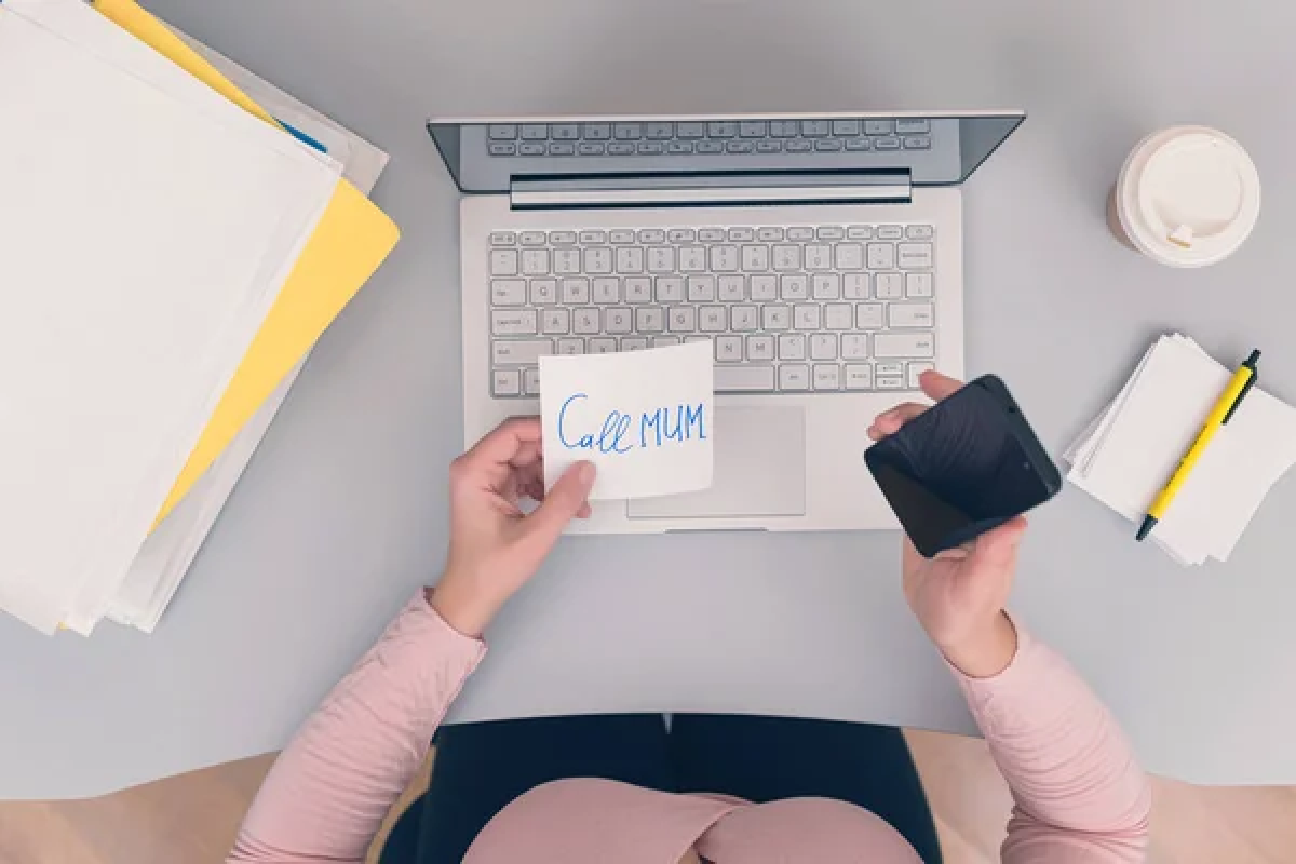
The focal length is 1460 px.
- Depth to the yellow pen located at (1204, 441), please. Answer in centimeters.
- 88.0 centimeters.
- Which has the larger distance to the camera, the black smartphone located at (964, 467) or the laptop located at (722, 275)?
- The laptop.
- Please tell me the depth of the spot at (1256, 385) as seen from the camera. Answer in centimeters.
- 90.0 centimeters.
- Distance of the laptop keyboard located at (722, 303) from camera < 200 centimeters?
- Yes.
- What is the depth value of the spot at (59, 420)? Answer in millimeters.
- 801 millimeters.
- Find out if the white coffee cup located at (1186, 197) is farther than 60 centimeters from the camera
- Yes.
